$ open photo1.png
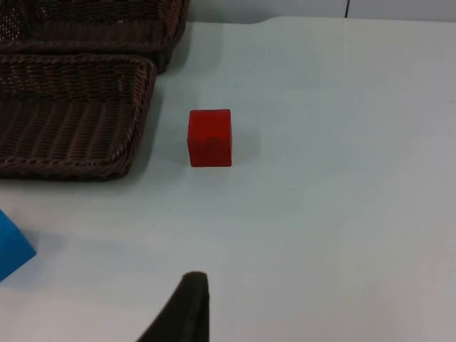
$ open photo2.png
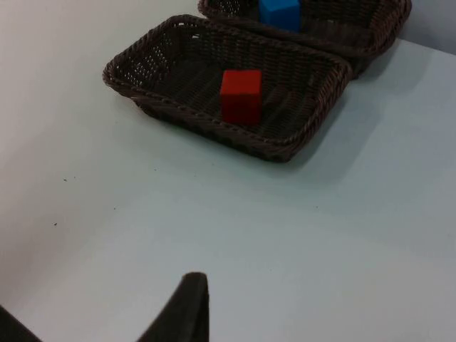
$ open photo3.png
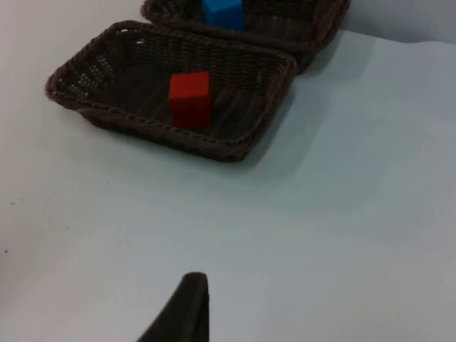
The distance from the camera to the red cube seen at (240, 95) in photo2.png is 53 centimeters.
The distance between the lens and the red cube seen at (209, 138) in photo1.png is 48 centimeters.
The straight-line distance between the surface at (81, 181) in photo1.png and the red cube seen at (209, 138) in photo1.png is 16 centimeters.
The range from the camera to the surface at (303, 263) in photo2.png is 44 centimeters.
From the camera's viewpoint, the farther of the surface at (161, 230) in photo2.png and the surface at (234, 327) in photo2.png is the surface at (161, 230) in photo2.png.
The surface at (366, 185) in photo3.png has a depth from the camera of 51 centimeters.
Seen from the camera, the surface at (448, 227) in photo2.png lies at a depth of 47 centimeters.
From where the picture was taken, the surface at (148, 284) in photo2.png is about 43 centimeters away.
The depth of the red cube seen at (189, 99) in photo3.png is 53 centimeters.
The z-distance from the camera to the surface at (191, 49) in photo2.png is 67 centimeters.
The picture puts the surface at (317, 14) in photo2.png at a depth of 73 centimeters.
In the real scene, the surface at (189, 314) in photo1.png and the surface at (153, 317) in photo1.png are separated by 33 centimeters, point to point.
